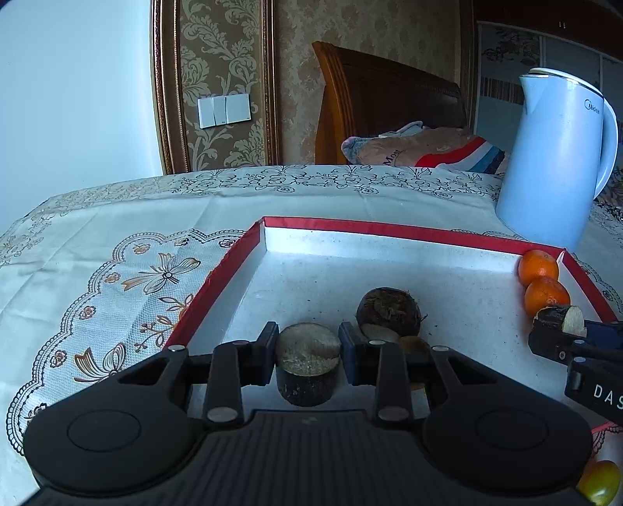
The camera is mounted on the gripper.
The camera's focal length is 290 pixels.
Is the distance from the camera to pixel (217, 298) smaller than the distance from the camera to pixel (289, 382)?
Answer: No
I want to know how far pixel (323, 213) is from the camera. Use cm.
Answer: About 34.4 centimeters
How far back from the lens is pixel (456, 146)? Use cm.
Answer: About 124.1 centimeters
